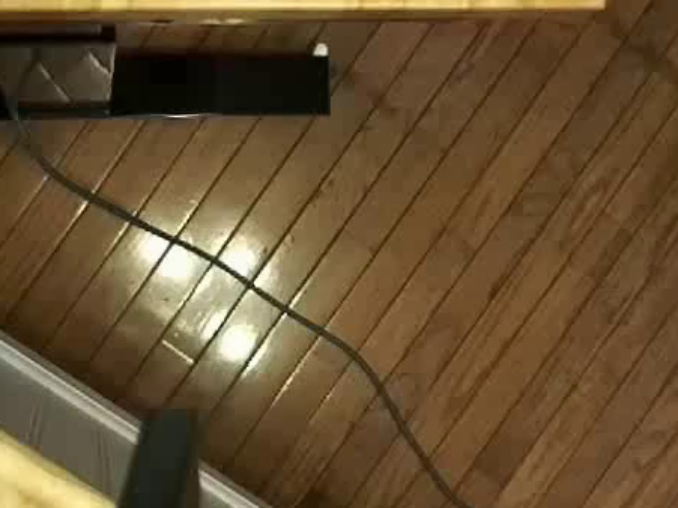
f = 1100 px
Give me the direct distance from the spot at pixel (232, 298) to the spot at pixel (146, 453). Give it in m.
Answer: Around 1.28 metres.
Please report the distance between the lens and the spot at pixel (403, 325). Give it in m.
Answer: Around 1.46 metres.
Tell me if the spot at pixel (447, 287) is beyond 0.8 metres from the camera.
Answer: Yes.
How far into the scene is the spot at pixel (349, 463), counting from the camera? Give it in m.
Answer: Around 1.46 metres.
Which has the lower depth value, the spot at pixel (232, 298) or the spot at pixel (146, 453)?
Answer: The spot at pixel (146, 453).
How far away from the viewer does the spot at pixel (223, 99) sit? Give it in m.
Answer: Around 1.34 metres.
